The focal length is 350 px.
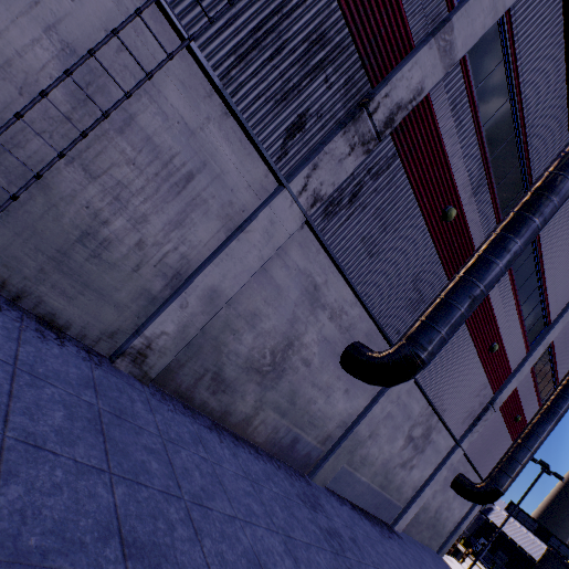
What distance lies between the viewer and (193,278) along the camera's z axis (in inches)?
273

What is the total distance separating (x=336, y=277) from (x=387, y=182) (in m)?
2.72

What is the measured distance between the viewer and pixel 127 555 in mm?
3287

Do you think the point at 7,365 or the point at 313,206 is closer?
the point at 7,365

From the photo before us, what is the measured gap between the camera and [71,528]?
120 inches

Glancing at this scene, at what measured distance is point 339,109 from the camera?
25.0ft

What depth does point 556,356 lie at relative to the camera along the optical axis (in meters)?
20.4

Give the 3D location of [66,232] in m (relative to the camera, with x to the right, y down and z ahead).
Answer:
(-3.56, -0.85, 5.69)

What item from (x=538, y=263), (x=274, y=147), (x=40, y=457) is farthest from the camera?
(x=538, y=263)

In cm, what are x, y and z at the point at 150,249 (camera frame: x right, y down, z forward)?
(-248, -66, 649)

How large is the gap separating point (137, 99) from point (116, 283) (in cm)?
311

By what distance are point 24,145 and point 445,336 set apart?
384 inches

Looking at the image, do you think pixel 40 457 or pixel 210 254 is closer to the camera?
pixel 40 457

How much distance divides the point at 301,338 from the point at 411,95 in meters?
6.38

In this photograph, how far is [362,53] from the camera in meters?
7.45

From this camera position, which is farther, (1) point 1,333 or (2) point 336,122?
(2) point 336,122

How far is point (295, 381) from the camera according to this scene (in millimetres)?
9782

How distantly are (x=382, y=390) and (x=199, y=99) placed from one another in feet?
33.6

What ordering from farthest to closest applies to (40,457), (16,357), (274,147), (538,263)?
(538,263) → (274,147) → (16,357) → (40,457)

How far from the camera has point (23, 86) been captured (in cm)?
483

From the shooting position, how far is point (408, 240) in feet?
33.6

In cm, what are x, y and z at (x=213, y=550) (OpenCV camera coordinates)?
(-89, 333, 438)

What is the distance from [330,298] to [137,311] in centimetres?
486
